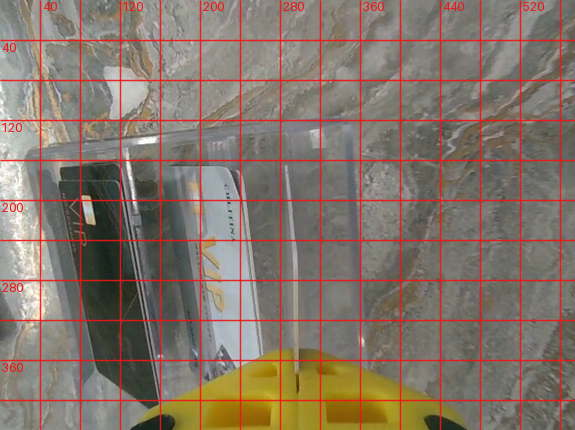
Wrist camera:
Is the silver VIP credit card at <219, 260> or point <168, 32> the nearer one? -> the silver VIP credit card at <219, 260>
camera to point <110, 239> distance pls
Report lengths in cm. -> 14.1 cm
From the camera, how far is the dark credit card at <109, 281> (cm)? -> 14.8 cm
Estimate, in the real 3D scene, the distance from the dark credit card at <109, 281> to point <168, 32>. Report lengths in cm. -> 10.1 cm
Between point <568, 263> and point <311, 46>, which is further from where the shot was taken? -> point <568, 263>
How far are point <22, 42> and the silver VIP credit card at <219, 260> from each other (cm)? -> 12.3 cm
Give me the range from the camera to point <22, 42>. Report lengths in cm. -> 16.1 cm
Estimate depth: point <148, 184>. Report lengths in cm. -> 17.3 cm
